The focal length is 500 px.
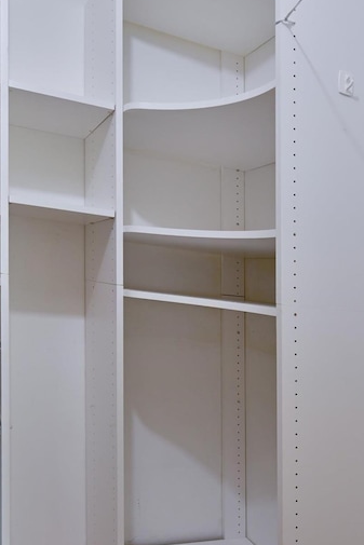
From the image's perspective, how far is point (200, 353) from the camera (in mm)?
2067

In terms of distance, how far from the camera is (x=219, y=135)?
69.5 inches

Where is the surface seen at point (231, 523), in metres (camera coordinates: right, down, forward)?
(0.20, 1.05, 2.04)

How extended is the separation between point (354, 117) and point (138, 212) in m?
0.87

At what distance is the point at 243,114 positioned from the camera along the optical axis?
156 cm

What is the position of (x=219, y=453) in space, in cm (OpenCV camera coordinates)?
(15, 76, 206)

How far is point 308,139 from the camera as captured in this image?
129 centimetres

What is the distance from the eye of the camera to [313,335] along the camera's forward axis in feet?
4.15

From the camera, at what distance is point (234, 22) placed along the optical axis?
6.38 ft

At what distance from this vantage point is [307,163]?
128 centimetres

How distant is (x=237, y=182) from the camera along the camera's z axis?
6.98 ft

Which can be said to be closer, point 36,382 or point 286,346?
point 286,346

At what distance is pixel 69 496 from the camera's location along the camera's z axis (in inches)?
73.0

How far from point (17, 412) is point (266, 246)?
1081mm

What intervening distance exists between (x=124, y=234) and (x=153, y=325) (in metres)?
0.50

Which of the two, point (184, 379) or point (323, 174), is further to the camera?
point (184, 379)

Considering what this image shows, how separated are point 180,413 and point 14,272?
87cm

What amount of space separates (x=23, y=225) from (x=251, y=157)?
0.90m

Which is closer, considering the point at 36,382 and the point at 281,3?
the point at 281,3

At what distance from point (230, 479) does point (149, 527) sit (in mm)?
387

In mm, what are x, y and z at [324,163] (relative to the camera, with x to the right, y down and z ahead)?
(347, -266, 1312)
